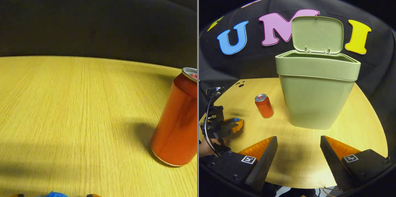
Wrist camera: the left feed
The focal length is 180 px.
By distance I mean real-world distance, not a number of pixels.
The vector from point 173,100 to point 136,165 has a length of 88 millimetres.
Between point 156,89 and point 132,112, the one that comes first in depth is point 132,112.
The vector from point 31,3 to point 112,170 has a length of 468 millimetres.
